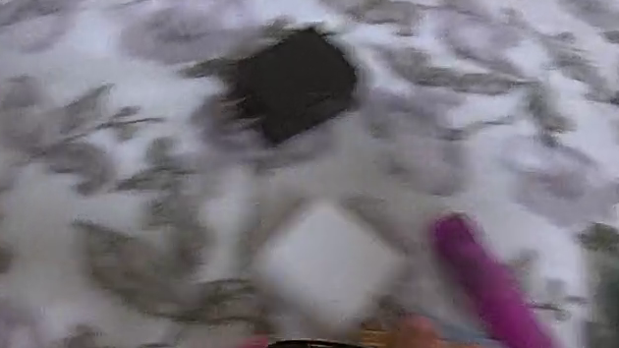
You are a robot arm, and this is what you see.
Guess how far the white charger cube at 330,261 is from the lens. I need it in mm. Answer: Approx. 224 mm
depth from camera for the thing at 296,84
I need it in mm. Answer: Approx. 257 mm
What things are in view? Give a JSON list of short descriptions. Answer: ["black blocky object", "white square-looking object", "magenta stick-shaped object", "floral cloth"]
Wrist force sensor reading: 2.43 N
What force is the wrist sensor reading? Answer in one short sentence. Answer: The wrist force sensor reads 2.43 N.
Could a parallel gripper set to 60 mm close around the white charger cube at 330,261? Answer: Yes
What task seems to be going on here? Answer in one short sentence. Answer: The gripper seems to be moving over small items on a patterned cloth, perhaps to pick one up.
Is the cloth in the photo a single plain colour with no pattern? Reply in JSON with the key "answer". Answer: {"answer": "no"}
